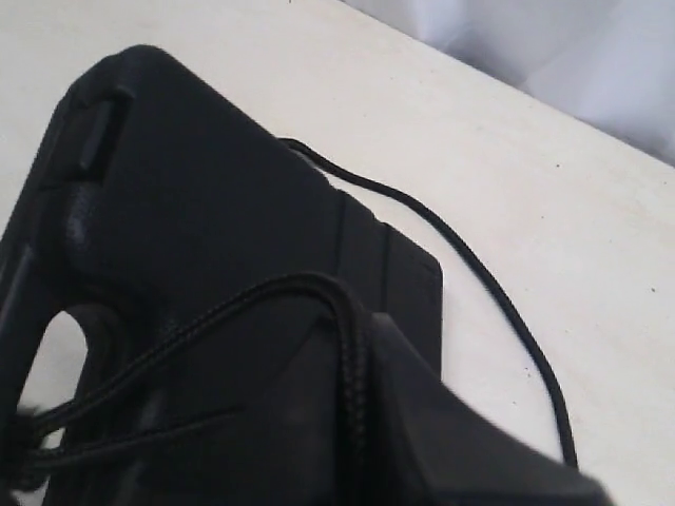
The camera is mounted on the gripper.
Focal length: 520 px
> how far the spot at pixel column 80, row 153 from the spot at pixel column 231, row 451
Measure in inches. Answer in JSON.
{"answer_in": 4.0}
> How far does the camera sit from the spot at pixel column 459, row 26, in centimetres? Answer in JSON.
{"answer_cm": 40.9}
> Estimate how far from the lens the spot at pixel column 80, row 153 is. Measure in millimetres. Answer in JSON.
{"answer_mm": 136}
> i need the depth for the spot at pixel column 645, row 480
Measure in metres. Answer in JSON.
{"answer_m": 0.283}
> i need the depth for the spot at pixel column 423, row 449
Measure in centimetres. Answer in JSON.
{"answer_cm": 6.3}
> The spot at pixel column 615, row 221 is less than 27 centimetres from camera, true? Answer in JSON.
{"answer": false}
